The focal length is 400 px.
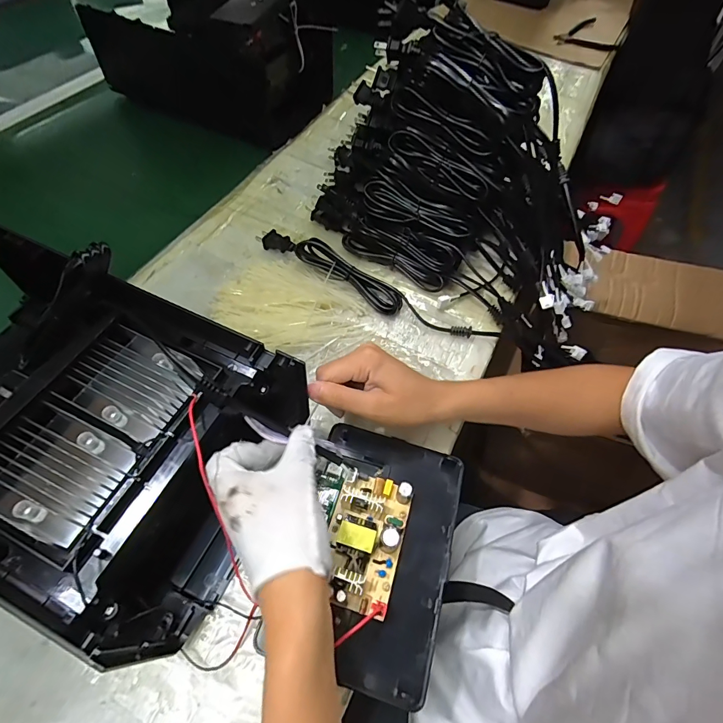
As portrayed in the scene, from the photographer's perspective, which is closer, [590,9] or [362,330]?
[362,330]

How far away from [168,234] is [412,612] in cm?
57.8

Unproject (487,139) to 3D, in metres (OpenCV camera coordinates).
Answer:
(0.146, -0.257, 0.467)

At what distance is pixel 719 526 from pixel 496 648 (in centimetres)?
22.5

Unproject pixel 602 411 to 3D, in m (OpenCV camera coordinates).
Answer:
(0.239, 0.049, 0.400)

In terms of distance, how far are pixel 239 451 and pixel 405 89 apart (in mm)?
459

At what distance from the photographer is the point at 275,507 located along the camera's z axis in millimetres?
253

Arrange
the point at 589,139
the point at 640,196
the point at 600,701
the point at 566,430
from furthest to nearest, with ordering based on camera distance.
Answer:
the point at 640,196 → the point at 589,139 → the point at 566,430 → the point at 600,701

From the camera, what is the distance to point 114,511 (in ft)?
0.85

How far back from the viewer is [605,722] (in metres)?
0.23

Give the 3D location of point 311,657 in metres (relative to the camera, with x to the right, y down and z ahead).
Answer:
(-0.027, 0.163, 0.222)

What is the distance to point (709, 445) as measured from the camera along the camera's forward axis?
0.31 m

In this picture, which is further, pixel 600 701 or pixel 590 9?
pixel 590 9

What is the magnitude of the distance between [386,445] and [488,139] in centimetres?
36.8

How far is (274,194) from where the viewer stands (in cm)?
57.8

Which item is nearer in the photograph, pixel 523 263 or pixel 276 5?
pixel 523 263

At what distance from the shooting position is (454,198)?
0.52 m

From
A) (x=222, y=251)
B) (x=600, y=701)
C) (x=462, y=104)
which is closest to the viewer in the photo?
(x=600, y=701)

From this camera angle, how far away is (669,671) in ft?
0.70

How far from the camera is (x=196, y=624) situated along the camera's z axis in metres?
0.31

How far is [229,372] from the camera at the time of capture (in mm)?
319

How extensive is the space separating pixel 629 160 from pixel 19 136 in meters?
1.33

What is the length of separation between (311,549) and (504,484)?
777 millimetres
